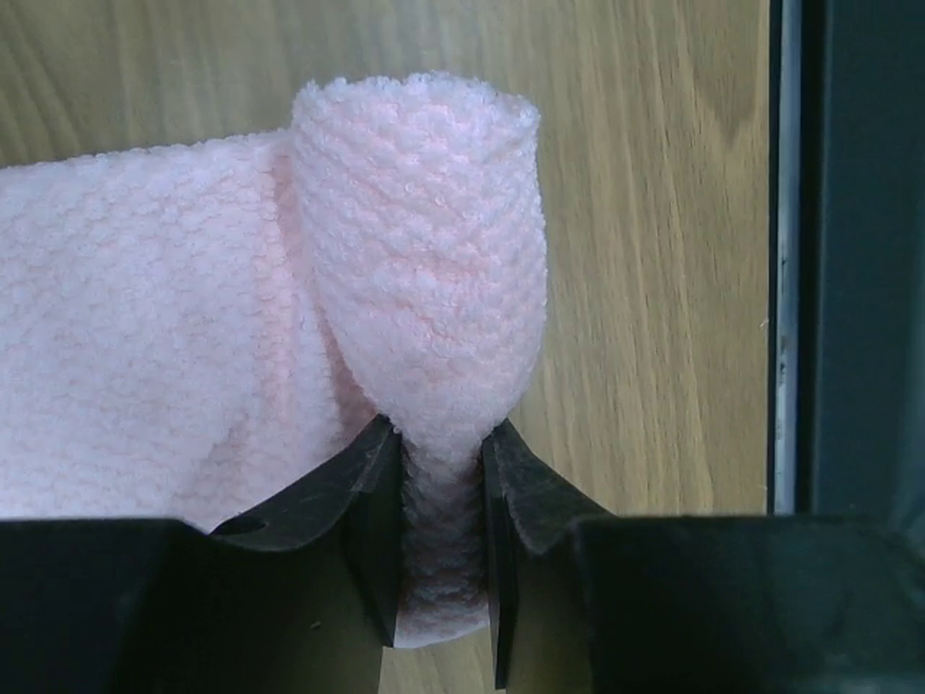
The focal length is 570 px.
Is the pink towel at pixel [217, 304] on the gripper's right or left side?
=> left
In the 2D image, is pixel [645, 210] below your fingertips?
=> no
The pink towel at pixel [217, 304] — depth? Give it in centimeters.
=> approximately 13.9 cm
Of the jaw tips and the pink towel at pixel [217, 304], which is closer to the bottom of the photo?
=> the jaw tips
